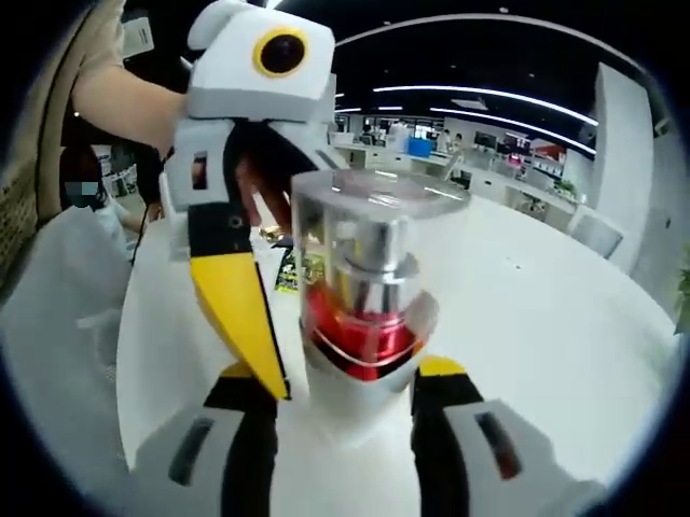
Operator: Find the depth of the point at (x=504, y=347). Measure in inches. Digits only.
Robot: 7.5
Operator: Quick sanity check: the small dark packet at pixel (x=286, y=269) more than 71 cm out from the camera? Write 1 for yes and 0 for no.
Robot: 0
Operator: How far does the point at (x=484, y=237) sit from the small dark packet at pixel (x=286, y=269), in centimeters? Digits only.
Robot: 43.1
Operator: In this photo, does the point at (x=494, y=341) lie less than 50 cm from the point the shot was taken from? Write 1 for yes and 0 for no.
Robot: 1
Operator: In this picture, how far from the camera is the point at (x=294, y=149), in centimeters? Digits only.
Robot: 11.1
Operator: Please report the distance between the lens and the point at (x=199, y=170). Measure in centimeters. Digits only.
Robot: 7.8
